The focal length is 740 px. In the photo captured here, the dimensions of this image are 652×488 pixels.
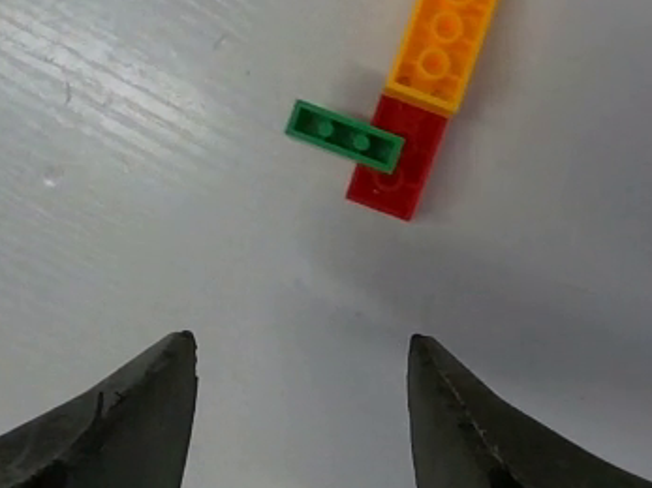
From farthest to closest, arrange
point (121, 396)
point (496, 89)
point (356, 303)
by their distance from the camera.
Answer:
point (356, 303) → point (496, 89) → point (121, 396)

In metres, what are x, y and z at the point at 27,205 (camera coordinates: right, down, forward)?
(-0.080, -0.010, 0.197)

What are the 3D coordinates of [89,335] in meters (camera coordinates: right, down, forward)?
(-0.067, 0.026, 0.209)

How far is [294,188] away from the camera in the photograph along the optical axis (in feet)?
0.607

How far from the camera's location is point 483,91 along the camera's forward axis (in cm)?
17.1

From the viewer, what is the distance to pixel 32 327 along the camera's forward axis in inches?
8.28

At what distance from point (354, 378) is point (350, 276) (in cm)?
3.0

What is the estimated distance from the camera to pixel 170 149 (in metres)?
0.186

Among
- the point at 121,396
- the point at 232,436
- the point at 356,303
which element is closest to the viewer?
the point at 121,396

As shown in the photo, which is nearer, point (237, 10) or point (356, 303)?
point (237, 10)

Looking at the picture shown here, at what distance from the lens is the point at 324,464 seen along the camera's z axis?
21.3 cm

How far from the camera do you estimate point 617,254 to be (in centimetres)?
18.0

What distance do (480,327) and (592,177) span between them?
1.85 inches

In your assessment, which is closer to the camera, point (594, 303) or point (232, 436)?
point (594, 303)

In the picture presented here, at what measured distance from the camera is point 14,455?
0.086m

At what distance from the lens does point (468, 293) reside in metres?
0.188

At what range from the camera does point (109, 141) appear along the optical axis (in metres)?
0.188

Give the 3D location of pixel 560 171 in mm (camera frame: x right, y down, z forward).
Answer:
(55, -17, 175)

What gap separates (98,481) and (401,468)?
5.39 inches

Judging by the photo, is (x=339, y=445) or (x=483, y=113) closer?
(x=483, y=113)

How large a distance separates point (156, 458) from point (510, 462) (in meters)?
0.058

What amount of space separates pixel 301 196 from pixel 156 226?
0.130 ft
